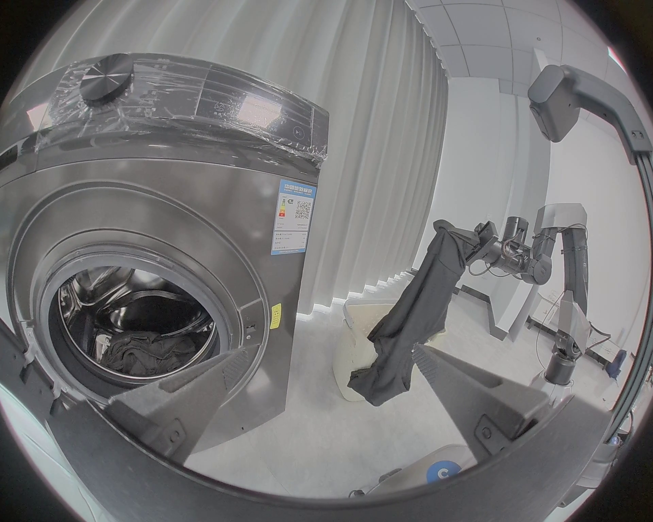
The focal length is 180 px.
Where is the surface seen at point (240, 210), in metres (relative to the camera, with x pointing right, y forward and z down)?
(-0.104, 0.201, -0.062)

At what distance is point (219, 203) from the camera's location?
0.588 ft

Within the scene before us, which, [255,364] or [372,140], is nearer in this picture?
[255,364]

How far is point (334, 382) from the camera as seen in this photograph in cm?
66.4

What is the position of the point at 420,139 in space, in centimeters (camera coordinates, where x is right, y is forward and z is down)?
(85.5, 127.8, -108.7)

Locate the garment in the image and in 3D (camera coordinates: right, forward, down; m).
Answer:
(415, 313), at (0.207, 0.370, 0.122)

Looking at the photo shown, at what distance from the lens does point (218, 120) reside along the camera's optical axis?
135mm

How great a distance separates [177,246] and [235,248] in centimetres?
7.2

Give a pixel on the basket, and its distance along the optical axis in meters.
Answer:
[350,347], 0.566 meters

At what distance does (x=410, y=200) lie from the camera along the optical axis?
1478 mm

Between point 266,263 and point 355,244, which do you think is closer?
point 266,263

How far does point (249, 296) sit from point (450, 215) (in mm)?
2408

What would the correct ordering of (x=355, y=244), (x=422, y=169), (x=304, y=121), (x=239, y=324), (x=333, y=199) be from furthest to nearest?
(x=422, y=169) > (x=355, y=244) > (x=333, y=199) > (x=239, y=324) > (x=304, y=121)

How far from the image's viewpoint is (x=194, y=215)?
16.7 centimetres

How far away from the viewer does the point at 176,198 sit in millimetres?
145

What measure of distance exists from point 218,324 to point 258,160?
23.9cm

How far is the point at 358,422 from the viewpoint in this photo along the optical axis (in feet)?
1.639

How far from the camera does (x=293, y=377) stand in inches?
25.69

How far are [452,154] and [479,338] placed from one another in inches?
82.27
